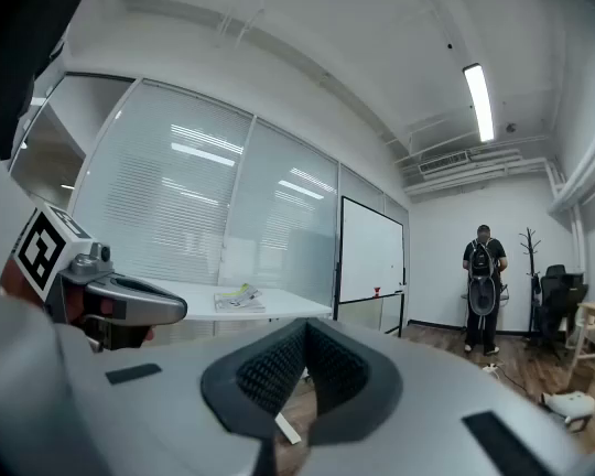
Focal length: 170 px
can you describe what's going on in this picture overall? it's a wide fisheye view of an office-like room, with a gray gripper up close and another one off to the left. there's a white table by the glass partitions and a whiteboard further along. a person in dark clothes wearing something on their back stands facing away near the far wall, close to a coat rack and a black office chair.
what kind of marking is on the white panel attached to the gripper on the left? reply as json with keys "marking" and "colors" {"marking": "square fiducial-style tag pattern", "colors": ["black", "white"]}
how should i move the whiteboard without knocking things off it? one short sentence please take the small red item off its ledge first, then hold the frame and move it slowly.
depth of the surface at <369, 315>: 1.99 metres
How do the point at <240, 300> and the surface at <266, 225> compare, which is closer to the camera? the point at <240, 300>
